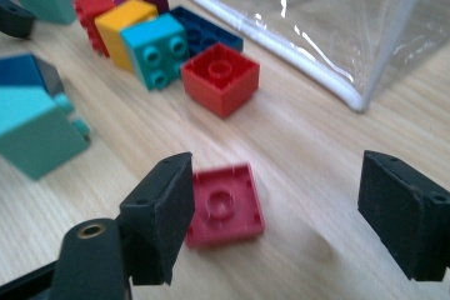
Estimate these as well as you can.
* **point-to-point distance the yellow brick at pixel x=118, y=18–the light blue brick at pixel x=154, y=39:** 3.2 centimetres.
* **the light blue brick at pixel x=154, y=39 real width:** 3.4 centimetres.
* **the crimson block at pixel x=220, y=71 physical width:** 3.8 centimetres.
